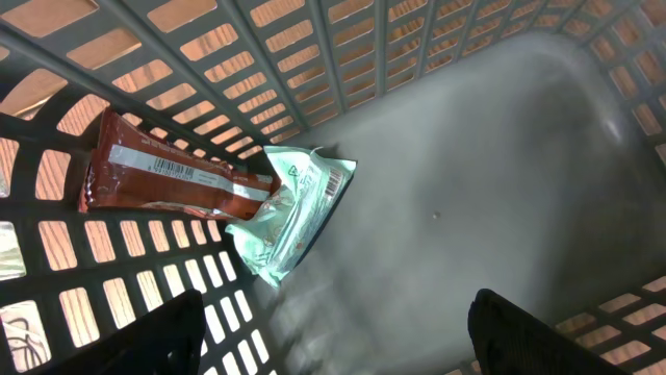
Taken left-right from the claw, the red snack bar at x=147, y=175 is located 4.1 inches left.
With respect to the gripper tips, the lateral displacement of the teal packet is 1.9 inches left.
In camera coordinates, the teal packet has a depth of 10.5 inches.
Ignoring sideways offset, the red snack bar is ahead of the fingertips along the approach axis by 4.0 inches.
